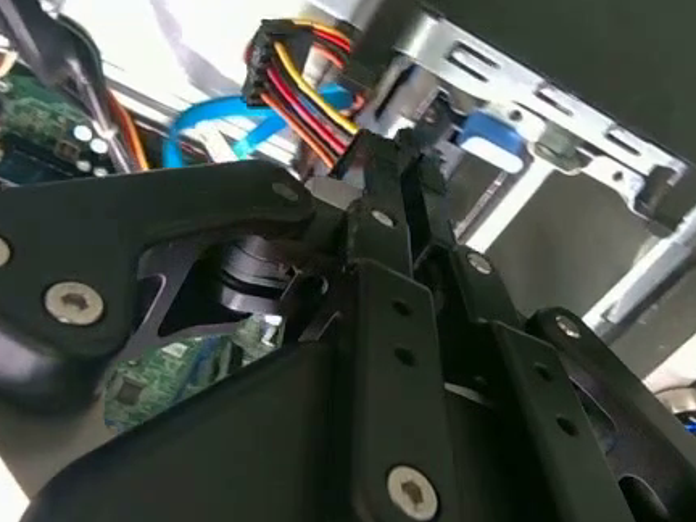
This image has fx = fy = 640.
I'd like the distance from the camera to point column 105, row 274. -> Roughly 76mm from the viewpoint.
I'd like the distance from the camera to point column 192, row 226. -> Roughly 92mm from the viewpoint.
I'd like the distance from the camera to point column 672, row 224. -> Roughly 170mm from the viewpoint.
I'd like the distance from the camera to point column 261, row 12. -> Roughly 301mm from the viewpoint.
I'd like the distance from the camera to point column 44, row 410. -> Roughly 69mm from the viewpoint.
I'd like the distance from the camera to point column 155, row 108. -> Roughly 330mm from the viewpoint.
